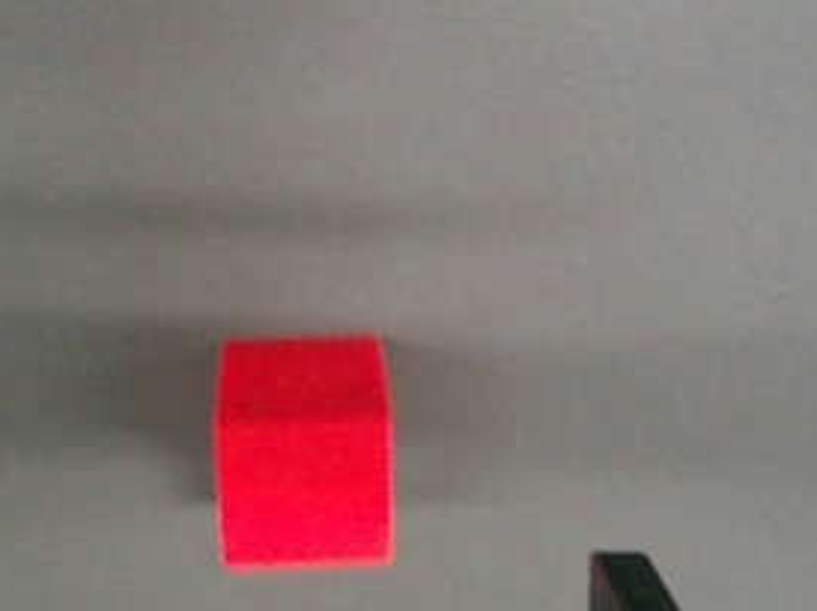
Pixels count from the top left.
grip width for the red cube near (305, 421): 35 millimeters
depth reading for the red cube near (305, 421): 227 millimeters
